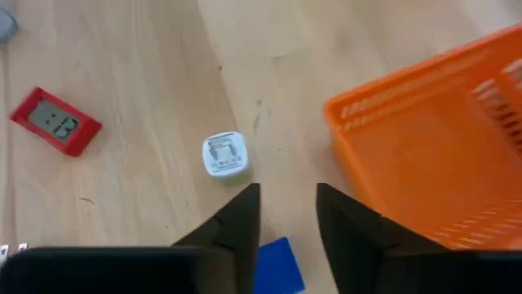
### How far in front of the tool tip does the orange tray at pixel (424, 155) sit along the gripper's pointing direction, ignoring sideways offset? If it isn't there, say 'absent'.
Roughly 3.6 inches.

